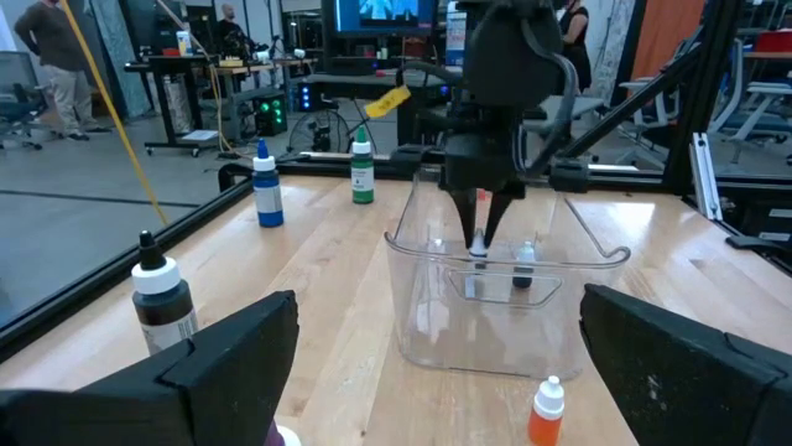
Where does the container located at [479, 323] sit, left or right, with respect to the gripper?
Right
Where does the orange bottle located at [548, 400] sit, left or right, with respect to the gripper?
Right
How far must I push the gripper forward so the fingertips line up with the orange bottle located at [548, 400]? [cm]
8.9cm
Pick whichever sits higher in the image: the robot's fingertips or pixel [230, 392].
The robot's fingertips
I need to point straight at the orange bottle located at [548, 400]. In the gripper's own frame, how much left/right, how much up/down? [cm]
Right by 7.7cm, down by 12.0cm
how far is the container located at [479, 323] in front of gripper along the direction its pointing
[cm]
14.0cm
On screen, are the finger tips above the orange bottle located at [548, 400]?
Yes
